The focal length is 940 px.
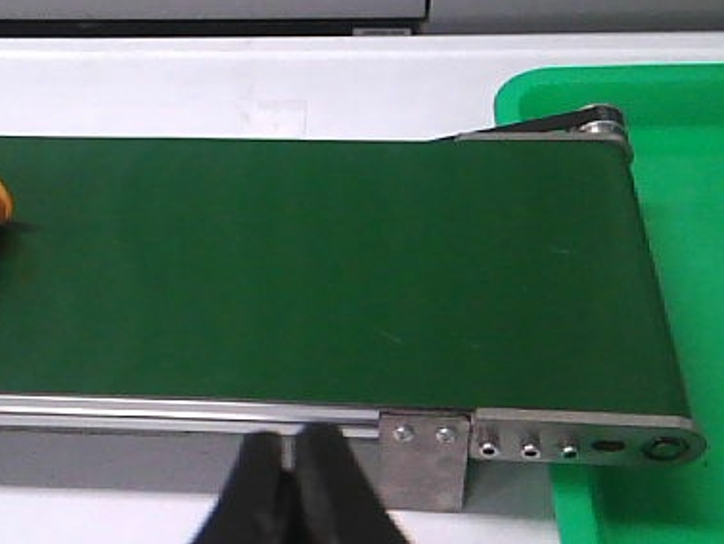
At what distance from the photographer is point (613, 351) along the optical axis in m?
0.356

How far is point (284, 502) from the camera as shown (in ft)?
0.303

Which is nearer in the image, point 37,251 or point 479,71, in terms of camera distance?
point 37,251

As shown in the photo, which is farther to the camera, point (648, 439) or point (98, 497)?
point (98, 497)

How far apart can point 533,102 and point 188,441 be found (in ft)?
0.864

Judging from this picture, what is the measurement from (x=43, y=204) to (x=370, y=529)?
1.165 ft

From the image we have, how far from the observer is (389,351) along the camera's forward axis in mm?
357

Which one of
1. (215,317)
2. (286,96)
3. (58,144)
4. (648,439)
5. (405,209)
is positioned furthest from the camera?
(286,96)

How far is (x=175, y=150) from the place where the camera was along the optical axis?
0.431m

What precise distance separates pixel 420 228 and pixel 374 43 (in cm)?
23.8

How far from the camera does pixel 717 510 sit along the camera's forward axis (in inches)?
15.17

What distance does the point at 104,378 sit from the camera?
0.349 m

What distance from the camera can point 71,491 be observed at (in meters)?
0.392

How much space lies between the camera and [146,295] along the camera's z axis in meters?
0.375

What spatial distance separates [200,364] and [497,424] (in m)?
0.111

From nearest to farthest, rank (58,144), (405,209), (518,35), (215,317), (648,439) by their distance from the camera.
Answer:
(648,439), (215,317), (405,209), (58,144), (518,35)

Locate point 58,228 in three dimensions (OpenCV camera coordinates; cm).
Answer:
(-13.1, -1.9, 39.9)

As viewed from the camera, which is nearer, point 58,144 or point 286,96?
point 58,144

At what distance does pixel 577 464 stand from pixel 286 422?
113 millimetres

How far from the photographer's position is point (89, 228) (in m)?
0.399

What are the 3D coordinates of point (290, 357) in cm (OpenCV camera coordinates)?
(-2.7, 3.2, 35.6)

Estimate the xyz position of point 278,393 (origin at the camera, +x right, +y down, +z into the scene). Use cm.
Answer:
(-3.1, 4.5, 34.5)

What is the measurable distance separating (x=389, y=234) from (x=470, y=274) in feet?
0.128
